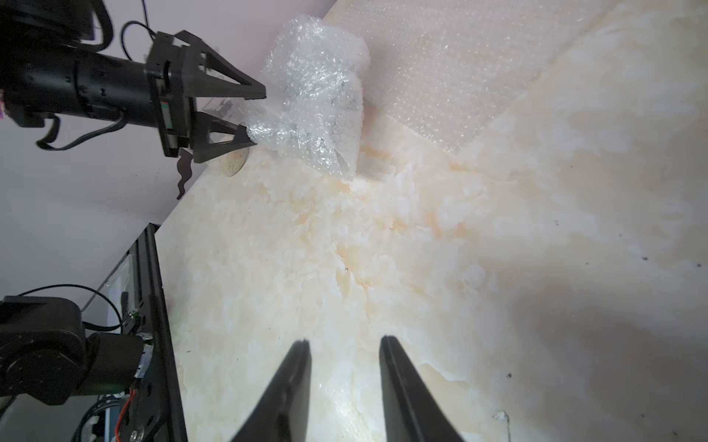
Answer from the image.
Up or down in image to aim the gripper at the bubble wrap @ <306, 122>: up
TCP lateral offset to the bubble wrap @ <306, 122> (meters): left by 0.046
the bubble wrap @ <306, 122> ahead of fingertips along the gripper's pointing direction (meters): 0.221
